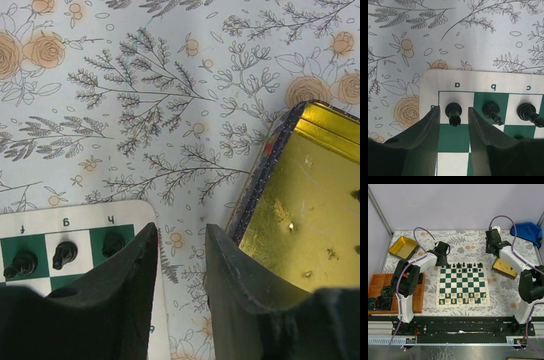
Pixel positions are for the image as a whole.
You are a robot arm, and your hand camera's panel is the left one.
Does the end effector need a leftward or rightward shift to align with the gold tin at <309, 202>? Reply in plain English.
The gold tin at <309, 202>? right.
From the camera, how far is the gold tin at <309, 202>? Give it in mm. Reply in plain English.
Roughly 285 mm from the viewpoint.
